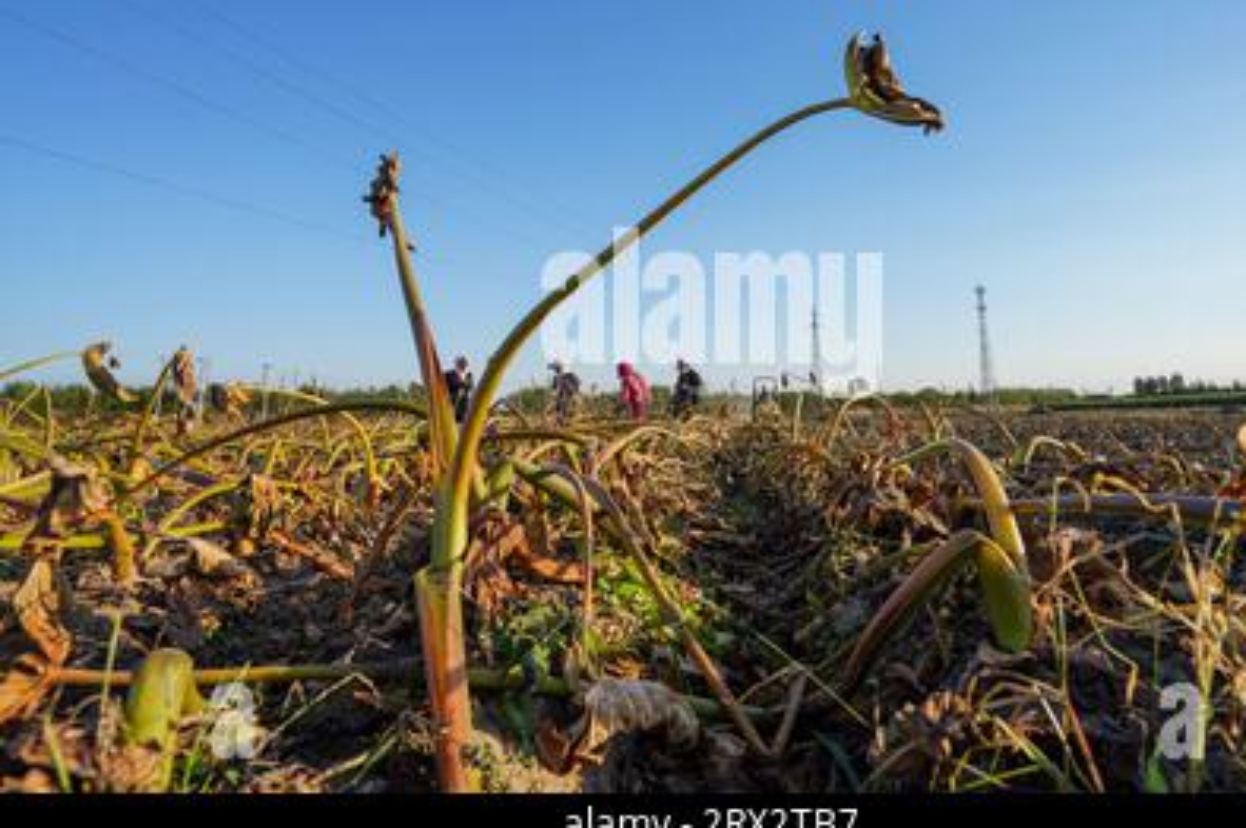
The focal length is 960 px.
What distance is the green stem at x=526, y=327 from the camera at? Give it in inches. Digits only.

25.3

the depth at the taro plant at x=466, y=447? Give it in inches. Digits only.

26.3

Give an estimate of the overall length of the taro plant at x=466, y=447. Give it in inches. Digits only.

23.4

